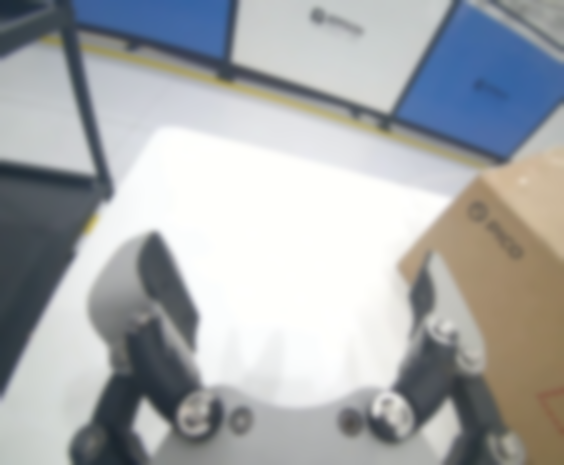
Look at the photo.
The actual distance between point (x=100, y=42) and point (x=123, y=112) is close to 1.067 metres.
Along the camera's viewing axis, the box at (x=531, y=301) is 0.199 metres out.
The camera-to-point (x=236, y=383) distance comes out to 0.219 metres.
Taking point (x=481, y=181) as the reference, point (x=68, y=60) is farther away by 0.192 metres.
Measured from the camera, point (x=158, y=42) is 2.030 metres away.
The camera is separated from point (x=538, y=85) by 2.038 metres.
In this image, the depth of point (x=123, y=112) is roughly 1.508 metres.
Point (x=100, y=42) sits 2.005 metres from the camera.
